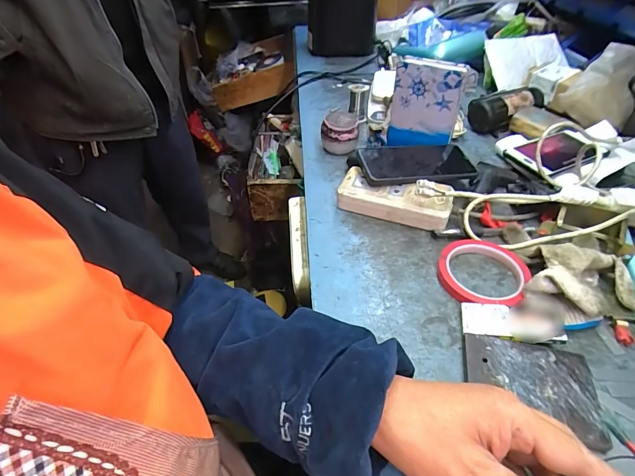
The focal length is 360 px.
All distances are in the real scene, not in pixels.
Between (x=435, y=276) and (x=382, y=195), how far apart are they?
0.130 meters

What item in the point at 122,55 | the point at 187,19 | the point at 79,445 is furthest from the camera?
the point at 187,19

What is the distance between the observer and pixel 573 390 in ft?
1.020

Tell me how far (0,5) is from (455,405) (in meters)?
0.855

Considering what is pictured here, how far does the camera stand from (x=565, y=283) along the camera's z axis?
35.8 centimetres

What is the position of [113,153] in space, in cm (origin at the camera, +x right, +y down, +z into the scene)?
(-47.1, -19.5, 83.9)

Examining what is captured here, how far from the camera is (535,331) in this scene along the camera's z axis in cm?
34.3

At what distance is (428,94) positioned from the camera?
53.2 cm

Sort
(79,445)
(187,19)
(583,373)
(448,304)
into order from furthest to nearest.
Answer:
1. (187,19)
2. (448,304)
3. (583,373)
4. (79,445)

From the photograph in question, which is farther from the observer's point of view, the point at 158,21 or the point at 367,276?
the point at 158,21

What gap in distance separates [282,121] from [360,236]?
0.557 meters

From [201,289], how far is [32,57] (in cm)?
62.5

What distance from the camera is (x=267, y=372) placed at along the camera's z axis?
0.262 m

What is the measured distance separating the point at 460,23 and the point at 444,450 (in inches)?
38.23

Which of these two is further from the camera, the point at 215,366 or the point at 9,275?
the point at 215,366

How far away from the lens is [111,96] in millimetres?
736

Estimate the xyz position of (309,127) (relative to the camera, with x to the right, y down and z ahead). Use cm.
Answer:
(-1.7, -22.0, 72.0)

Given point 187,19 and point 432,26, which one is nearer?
point 432,26

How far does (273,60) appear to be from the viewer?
1.325m

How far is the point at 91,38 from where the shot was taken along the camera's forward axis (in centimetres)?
65.0

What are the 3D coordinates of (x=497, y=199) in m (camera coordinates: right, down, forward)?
(0.229, -0.050, 0.464)

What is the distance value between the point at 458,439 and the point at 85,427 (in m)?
0.198

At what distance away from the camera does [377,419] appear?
222 millimetres
